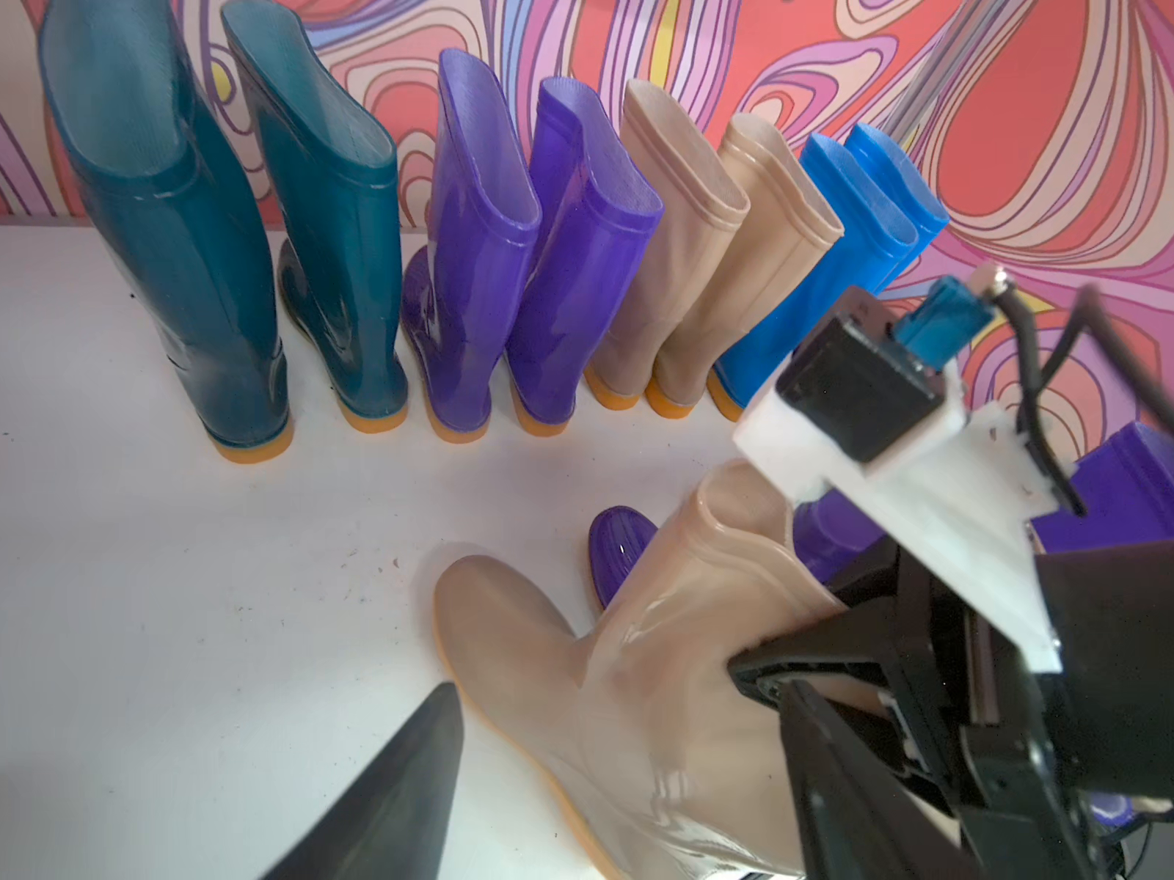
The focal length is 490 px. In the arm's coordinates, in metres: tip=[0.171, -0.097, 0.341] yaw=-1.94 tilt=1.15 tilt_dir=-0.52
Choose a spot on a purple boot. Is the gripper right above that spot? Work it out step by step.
Purple boot: at (464, 276)
Going straight down, the gripper lands at: (472, 804)
Gap right in the image ≈ -0.069 m
Gap up in the image ≈ 0.259 m
Image right, in the arm's axes = (cos(yaw), sin(yaw)) = (cos(-1.94), sin(-1.94)) = (-0.361, -0.933)
Image up, in the arm's axes = (-sin(yaw), cos(yaw)) = (0.933, -0.361)
Move = gap right × image right + gap up × image up = -0.069 × (-0.361, -0.933) + 0.259 × (0.933, -0.361) = (0.267, -0.029) m
New position = tip + move = (0.171, -0.097) + (0.267, -0.029) = (0.438, -0.126) m
Length of the move = √(0.267² + (-0.029)²) = 0.269 m
Lined up (within 0.02 m)? 0.269 ≥ 0.02, so no
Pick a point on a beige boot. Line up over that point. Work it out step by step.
Beige boot: at (674, 157)
Going straight down, the gripper lands at: (472, 804)
Gap right in the image ≈ 0.061 m
Gap up in the image ≈ 0.368 m
Image right, in the arm's axes = (cos(yaw), sin(yaw)) = (cos(-1.94), sin(-1.94)) = (-0.361, -0.933)
Image up, in the arm's axes = (-sin(yaw), cos(yaw)) = (0.933, -0.361)
Move = gap right × image right + gap up × image up = 0.061 × (-0.361, -0.933) + 0.368 × (0.933, -0.361) = (0.321, -0.190) m
New position = tip + move = (0.171, -0.097) + (0.321, -0.190) = (0.492, -0.287) m
Length of the move = √(0.321² + (-0.190)²) = 0.373 m
Lined up before the move (within 0.02 m)? 0.373 ≥ 0.02, so no
